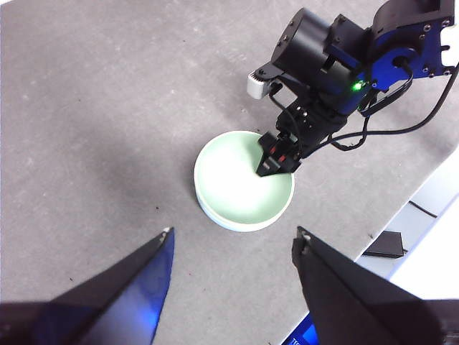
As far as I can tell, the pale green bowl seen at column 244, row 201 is 46.4 centimetres from the camera.
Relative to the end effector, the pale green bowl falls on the right.
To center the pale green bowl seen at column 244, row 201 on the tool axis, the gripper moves 1.5 centimetres right and 12.9 centimetres down.
